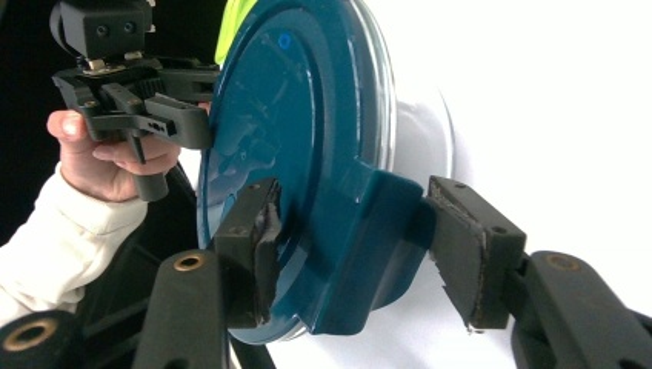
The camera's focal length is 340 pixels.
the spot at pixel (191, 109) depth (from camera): 7 inches
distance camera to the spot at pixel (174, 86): 9 inches
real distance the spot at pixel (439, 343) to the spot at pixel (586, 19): 6 inches
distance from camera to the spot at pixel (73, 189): 11 inches
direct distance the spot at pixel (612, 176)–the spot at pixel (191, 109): 8 inches
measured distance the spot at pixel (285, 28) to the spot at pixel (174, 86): 5 inches
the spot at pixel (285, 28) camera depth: 6 inches
